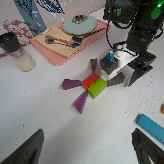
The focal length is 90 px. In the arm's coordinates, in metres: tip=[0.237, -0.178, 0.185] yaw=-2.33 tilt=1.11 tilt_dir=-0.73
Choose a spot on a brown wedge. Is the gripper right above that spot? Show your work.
Brown wedge: at (93, 65)
Where the gripper would land: (92, 144)
Error right in the image ≈ 0.013 m
Error up in the image ≈ 0.232 m
Image right, in the arm's axes = (cos(yaw), sin(yaw)) = (cos(-2.33), sin(-2.33)) = (-0.688, -0.725)
Image up, in the arm's axes = (-sin(yaw), cos(yaw)) = (0.725, -0.688)
Move = error right × image right + error up × image up = 0.013 × (-0.688, -0.725) + 0.232 × (0.725, -0.688) = (0.159, -0.169) m
Target = tip + move = (0.237, -0.178) + (0.159, -0.169) = (0.396, -0.347) m
Distance to move = √(0.159² + (-0.169)²) = 0.232 m
Lined up (within 0.02 m)? 0.232 ≥ 0.02, so no
